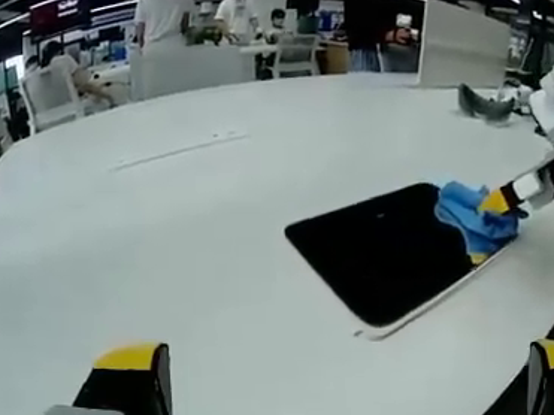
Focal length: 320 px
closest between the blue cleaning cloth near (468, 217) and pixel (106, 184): The blue cleaning cloth near (468, 217).
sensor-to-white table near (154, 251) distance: 35.2 centimeters.
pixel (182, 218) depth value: 40.6 centimeters.
